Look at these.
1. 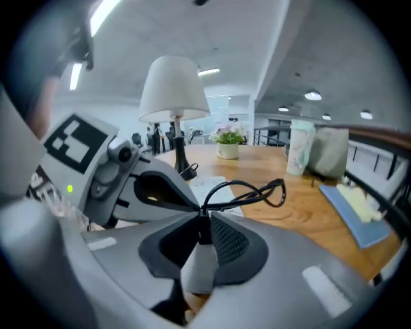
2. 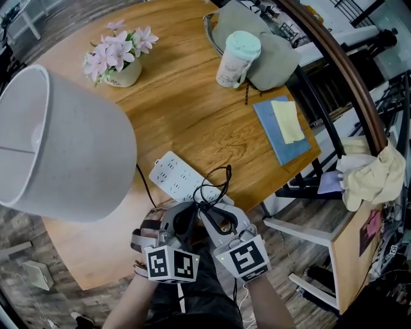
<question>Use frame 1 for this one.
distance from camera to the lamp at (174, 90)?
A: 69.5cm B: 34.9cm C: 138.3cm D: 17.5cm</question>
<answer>D</answer>
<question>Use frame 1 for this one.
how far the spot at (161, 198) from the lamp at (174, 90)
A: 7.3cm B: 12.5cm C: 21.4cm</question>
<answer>C</answer>
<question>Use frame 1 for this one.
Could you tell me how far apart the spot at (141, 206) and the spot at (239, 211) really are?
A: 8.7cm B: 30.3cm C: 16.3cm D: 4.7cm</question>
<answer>C</answer>
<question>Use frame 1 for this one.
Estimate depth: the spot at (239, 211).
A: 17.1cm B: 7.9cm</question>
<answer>A</answer>
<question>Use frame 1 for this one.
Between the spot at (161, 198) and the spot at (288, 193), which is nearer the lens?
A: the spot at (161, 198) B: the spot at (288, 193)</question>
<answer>A</answer>
